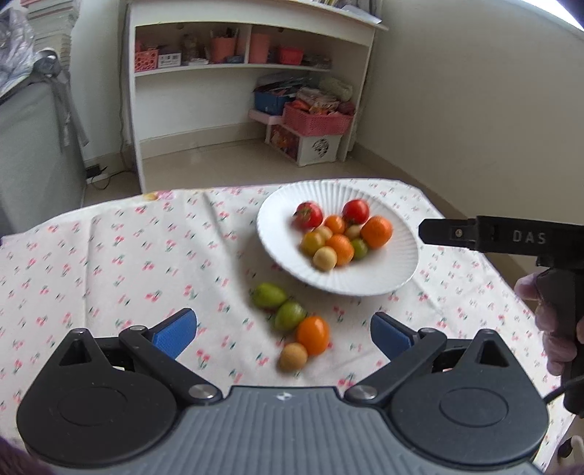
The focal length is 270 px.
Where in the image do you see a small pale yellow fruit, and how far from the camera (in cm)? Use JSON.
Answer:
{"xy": [293, 357], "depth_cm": 23.1}

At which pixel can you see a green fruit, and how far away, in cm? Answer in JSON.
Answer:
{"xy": [269, 296], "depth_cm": 27.3}

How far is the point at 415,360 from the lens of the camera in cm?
7.2

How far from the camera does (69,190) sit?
615mm

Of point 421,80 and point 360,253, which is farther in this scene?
point 421,80

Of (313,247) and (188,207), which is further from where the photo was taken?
(188,207)

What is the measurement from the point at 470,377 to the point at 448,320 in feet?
0.96

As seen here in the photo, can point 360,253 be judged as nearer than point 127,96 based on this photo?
Yes

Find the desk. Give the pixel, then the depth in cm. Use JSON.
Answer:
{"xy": [110, 263], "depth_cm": 28.8}

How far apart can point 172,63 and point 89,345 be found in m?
1.14

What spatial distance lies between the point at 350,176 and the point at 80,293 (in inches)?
47.17

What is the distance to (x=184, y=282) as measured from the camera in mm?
290

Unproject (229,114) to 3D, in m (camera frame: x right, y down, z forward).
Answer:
(-0.282, -0.696, 1.261)

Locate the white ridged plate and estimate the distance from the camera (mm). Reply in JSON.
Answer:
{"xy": [365, 281], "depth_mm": 295}

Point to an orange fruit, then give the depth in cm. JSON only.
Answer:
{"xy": [312, 335], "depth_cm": 24.4}

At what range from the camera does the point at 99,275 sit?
27.2 cm

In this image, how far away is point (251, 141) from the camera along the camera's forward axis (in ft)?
4.55

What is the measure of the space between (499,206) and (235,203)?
1.02 m

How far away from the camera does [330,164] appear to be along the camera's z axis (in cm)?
129.0

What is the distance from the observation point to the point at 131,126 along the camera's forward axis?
702 millimetres

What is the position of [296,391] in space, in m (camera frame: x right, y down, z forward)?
(0.003, 0.035, 0.061)

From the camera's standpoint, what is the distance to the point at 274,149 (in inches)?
52.77
